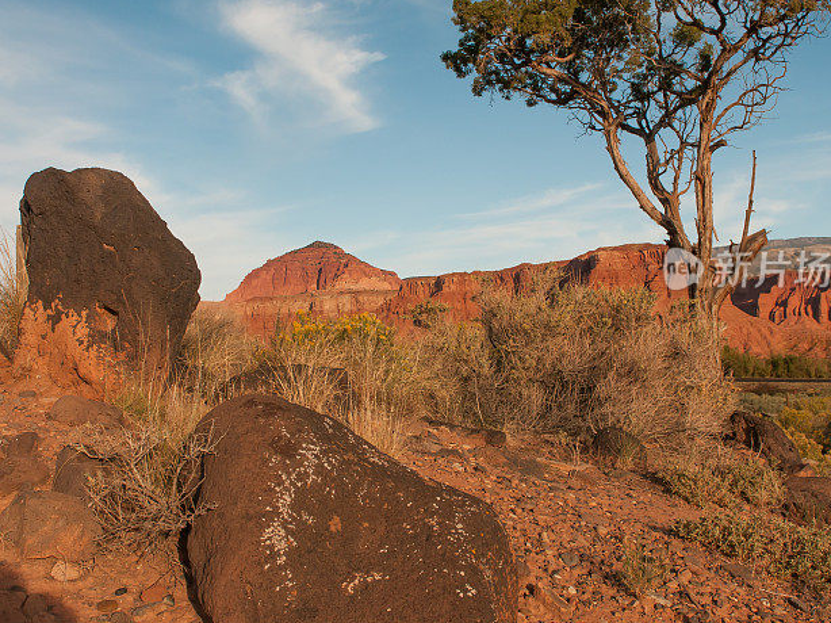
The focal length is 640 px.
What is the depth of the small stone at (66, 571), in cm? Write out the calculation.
Endpoints: (51, 569), (81, 575)
Physical size: about 15.4 cm
Size in the image = sqrt((81 - 51)^2 + (575 - 569)^2) = 31 px
Distance = focal length * physical size / size in the image = 640 * 15.4 / 31 = 317.9 cm
